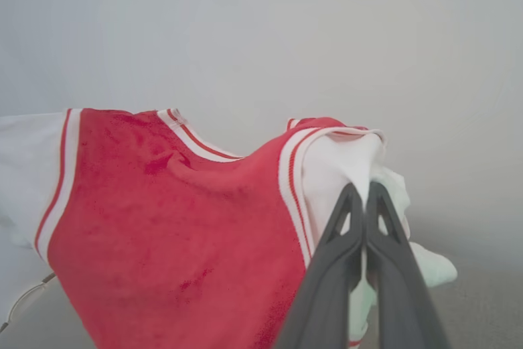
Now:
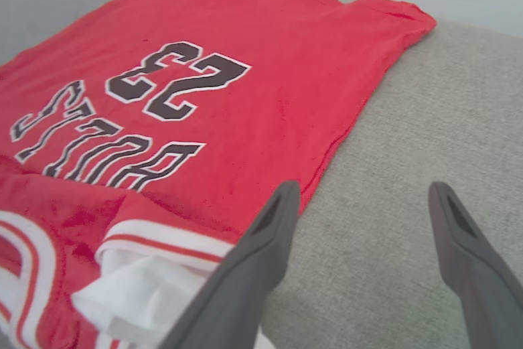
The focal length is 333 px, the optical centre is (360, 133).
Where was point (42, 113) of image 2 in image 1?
out of view
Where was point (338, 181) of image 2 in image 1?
out of view
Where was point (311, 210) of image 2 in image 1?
out of view
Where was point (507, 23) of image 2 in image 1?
[519, 238]
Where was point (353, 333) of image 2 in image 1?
out of view
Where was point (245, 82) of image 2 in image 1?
out of view
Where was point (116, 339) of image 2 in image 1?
out of view
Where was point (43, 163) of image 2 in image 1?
out of view
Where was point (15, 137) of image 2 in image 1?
out of view
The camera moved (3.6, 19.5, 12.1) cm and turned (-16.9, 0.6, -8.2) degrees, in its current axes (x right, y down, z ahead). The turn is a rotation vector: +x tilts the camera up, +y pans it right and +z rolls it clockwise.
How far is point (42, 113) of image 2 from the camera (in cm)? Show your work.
Same point in image 1: out of view, so can't triangulate
Estimated depth ~ 26.8 cm
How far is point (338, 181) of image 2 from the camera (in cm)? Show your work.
Same point in image 1: out of view, so can't triangulate
Estimated depth ~ 21.6 cm
